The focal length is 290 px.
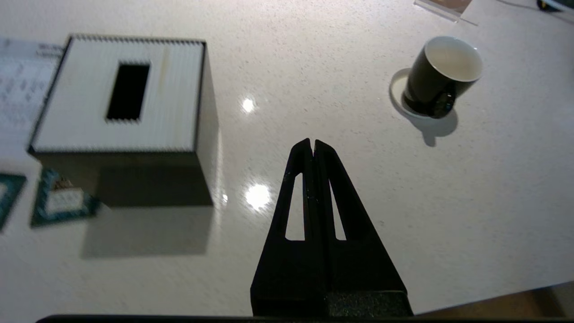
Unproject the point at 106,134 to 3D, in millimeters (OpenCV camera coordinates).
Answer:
(-155, -26, 249)

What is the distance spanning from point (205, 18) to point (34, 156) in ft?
1.317

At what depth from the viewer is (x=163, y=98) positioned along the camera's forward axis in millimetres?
271

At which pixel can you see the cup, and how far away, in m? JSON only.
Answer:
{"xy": [441, 74], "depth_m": 0.402}

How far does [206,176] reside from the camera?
0.312 m

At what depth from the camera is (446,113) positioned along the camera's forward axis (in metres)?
0.457

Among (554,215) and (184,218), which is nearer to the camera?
(184,218)

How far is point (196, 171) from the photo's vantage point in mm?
285

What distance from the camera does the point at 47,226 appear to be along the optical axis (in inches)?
13.94

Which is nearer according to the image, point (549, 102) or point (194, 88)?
point (194, 88)

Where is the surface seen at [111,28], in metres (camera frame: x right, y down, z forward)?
(-0.305, -0.236, 0.504)

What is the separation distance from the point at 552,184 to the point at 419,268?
0.924ft

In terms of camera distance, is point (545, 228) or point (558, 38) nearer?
point (545, 228)

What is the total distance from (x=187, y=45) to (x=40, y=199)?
27.3 centimetres

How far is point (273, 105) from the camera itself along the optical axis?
1.530 ft

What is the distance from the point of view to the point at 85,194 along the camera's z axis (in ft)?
1.204

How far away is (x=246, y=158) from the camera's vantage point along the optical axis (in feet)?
1.384

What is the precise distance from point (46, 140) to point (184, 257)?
19.1 centimetres
